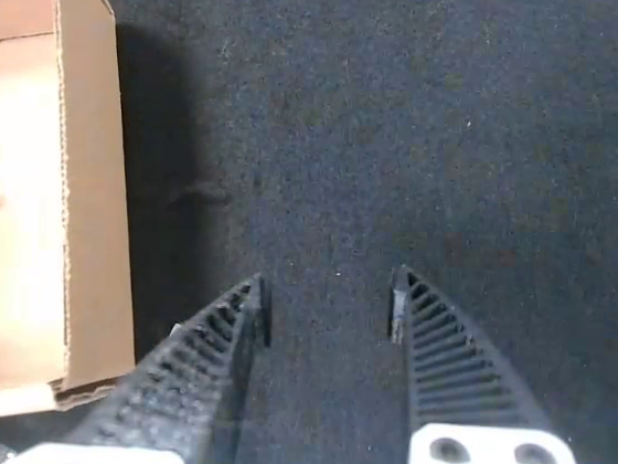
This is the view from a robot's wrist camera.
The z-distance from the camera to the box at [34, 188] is 20 centimetres.
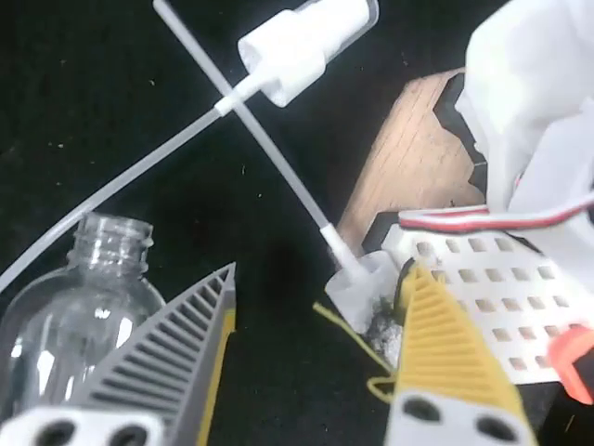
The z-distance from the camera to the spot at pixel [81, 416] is 7 centimetres.
